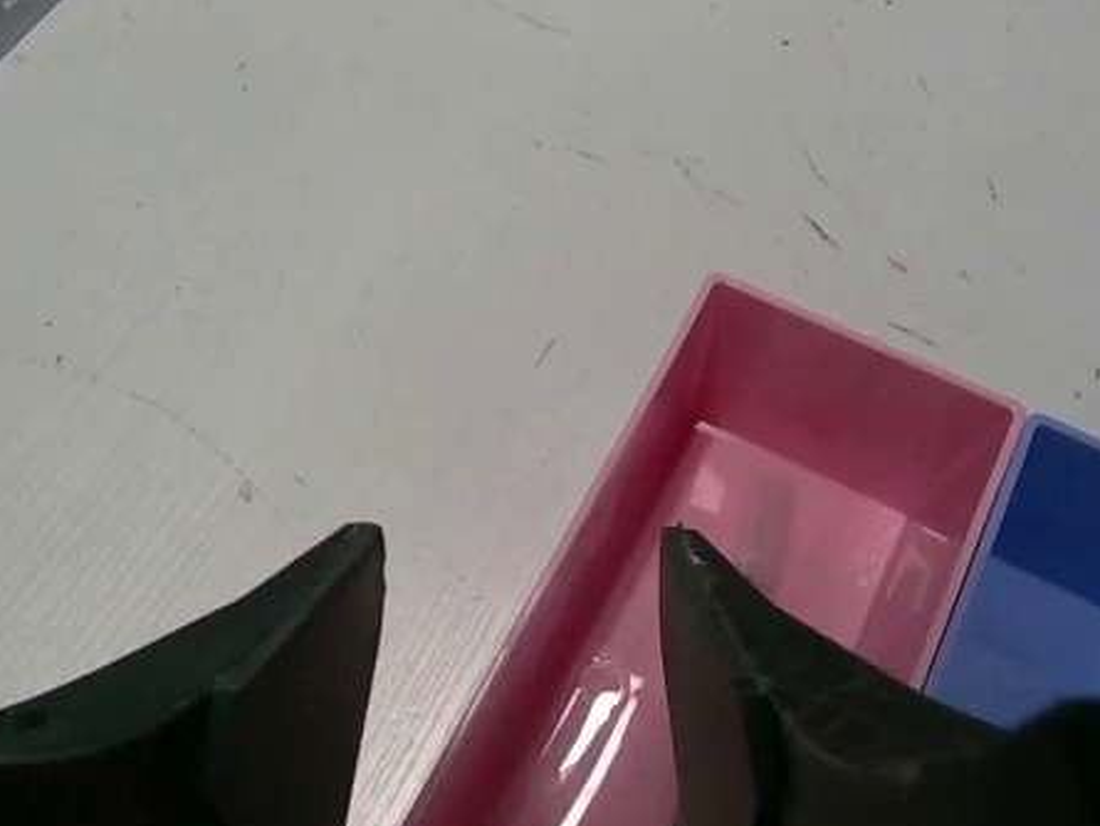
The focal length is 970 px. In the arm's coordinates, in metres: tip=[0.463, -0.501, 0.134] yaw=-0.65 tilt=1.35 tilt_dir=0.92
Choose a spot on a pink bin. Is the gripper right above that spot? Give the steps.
Pink bin: at (831, 458)
Spot straight below the gripper: (528, 633)
Error right in the picture ≈ 0.078 m
Error up in the picture ≈ 0.061 m
Picture right, in the arm's axes = (cos(yaw), sin(yaw)) = (cos(-0.65), sin(-0.65)) = (0.796, -0.605)
Picture up, in the arm's axes = (-sin(yaw), cos(yaw)) = (0.605, 0.796)
Move = error right × picture right + error up × picture up = 0.078 × (0.796, -0.605) + 0.061 × (0.605, 0.796) = (0.099, 0.001) m
Target = tip + move = (0.463, -0.501) + (0.099, 0.001) = (0.562, -0.500) m
Length of the move = √(0.099² + 0.001²) = 0.099 m
Lined up (within 0.02 m)? 0.099 ≥ 0.02, so no
